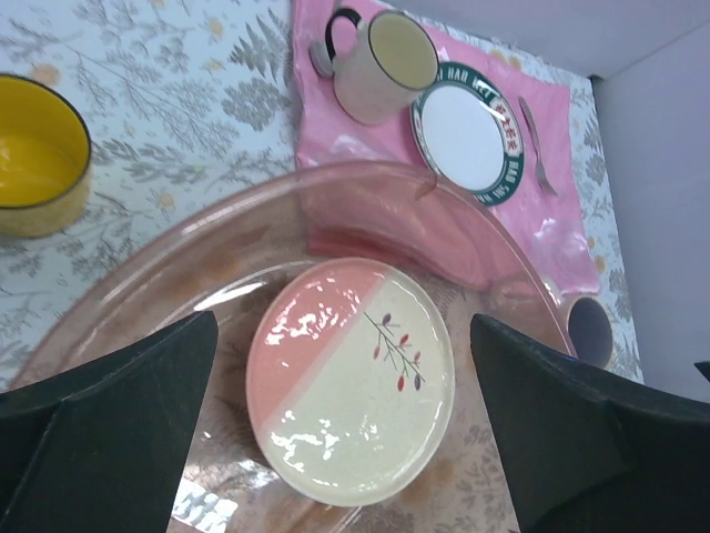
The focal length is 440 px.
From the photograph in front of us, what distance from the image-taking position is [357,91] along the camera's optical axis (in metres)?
0.46

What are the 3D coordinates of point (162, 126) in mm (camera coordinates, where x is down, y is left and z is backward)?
(-132, 168, -395)

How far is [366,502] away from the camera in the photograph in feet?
1.18

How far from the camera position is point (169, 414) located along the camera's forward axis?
0.11 metres

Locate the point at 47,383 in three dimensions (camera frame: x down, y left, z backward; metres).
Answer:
(0.022, 0.059, -0.085)

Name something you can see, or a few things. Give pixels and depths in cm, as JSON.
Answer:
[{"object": "yellow mug", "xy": [40, 154], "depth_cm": 33.4}]

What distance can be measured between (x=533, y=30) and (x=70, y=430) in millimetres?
798

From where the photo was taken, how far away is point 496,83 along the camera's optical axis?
0.64 m

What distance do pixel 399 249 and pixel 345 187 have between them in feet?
0.54

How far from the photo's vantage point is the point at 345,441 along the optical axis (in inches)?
14.44

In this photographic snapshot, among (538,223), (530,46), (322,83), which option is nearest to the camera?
(322,83)

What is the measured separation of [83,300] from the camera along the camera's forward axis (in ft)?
0.68

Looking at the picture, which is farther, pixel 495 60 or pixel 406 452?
pixel 495 60

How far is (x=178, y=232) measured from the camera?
0.23m

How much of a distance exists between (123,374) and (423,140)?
0.50 meters

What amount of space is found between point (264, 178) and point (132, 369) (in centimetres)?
36.3

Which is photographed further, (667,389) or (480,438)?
(667,389)

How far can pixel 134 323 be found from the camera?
0.35 m
